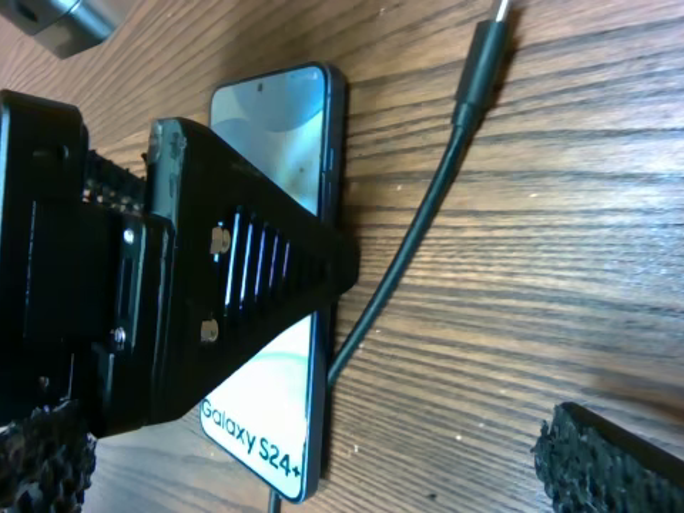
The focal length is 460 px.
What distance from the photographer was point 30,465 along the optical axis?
0.238 feet

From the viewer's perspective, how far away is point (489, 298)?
0.128 m

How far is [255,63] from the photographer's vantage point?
7.38 inches

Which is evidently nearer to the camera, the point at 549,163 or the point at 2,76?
the point at 549,163

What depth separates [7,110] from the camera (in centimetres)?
8.0

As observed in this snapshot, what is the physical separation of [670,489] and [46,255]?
11.0cm

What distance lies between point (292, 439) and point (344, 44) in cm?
14.1

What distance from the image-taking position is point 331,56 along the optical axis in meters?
0.160

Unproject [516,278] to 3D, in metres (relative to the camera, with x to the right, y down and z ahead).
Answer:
(0.046, 0.006, 0.122)

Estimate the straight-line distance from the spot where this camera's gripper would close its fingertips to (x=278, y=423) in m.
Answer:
0.086

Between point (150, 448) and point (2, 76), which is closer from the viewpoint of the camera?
point (150, 448)

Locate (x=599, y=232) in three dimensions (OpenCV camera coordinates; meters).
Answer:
(0.060, -0.005, 0.109)

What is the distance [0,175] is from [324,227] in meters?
0.082

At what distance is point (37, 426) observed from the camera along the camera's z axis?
0.075m

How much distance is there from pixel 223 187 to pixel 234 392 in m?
0.115

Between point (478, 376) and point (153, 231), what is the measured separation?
94mm

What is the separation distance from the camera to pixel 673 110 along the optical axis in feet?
0.323

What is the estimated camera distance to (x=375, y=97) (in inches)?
5.87

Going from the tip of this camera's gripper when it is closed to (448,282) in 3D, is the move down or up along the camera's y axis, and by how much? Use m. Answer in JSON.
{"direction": "up", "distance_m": 0.027}

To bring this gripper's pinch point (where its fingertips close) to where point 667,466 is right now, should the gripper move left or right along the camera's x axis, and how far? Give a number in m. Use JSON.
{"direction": "right", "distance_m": 0.051}

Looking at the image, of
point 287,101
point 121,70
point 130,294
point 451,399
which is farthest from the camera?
point 121,70

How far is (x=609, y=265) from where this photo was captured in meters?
0.108

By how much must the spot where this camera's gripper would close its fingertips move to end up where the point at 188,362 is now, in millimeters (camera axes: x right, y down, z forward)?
(-31, -10, 8)

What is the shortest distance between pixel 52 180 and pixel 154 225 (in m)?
0.021

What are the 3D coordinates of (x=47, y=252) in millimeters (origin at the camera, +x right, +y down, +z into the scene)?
(-58, -1, 88)

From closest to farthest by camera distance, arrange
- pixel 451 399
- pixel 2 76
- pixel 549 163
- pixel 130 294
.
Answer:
pixel 130 294 → pixel 549 163 → pixel 451 399 → pixel 2 76

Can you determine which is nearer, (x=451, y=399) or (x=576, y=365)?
(x=576, y=365)
